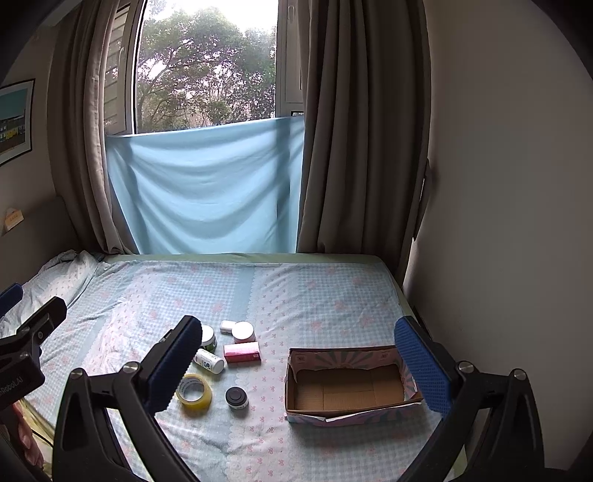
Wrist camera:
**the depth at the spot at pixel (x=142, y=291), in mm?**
823 mm

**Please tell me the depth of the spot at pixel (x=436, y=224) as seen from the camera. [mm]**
840 mm

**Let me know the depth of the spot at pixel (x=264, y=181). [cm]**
113.3 cm

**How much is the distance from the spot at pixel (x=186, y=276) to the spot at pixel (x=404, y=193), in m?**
1.052 m

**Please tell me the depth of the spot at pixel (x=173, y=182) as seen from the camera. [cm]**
109.9 cm

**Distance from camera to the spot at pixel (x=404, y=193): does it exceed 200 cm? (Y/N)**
N

